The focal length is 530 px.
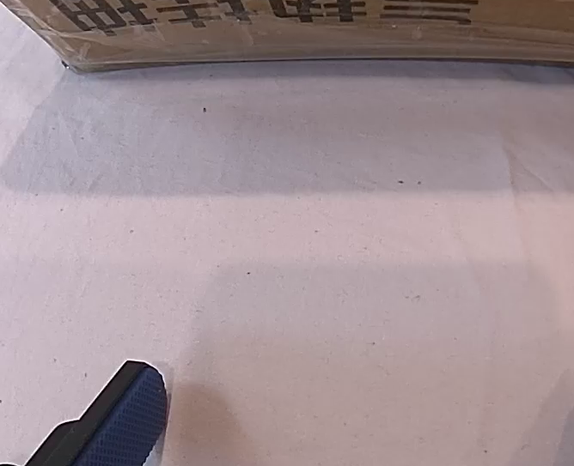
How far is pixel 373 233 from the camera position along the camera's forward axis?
152mm

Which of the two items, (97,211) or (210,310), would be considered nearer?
(210,310)

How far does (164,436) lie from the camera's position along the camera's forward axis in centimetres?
12.9

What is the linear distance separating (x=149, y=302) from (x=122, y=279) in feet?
0.043

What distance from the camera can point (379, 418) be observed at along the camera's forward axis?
0.124 metres

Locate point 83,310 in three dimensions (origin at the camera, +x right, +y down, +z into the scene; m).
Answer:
(-0.063, 0.024, 0.153)

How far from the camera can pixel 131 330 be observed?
5.79 inches

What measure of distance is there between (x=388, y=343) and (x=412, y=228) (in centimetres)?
3.6

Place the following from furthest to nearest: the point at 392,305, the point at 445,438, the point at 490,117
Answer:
the point at 490,117 > the point at 392,305 > the point at 445,438

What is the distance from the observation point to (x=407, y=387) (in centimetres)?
12.7

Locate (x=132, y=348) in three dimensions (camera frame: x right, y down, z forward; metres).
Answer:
(-0.045, 0.033, 0.144)

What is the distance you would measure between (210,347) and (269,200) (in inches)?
1.97

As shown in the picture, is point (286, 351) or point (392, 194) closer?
point (286, 351)

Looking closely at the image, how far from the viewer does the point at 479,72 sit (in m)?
0.184

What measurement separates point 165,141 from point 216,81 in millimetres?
34

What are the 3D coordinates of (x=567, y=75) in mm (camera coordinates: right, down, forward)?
(108, -62, 177)

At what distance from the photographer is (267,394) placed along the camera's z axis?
0.132 m

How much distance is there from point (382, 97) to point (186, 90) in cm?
7.7

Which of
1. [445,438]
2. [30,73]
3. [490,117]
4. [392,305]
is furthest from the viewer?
[30,73]

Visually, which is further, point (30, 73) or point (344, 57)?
point (30, 73)

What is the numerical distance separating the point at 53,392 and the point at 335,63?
15.3 centimetres

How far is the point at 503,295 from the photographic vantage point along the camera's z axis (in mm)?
135

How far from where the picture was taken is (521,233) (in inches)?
5.69
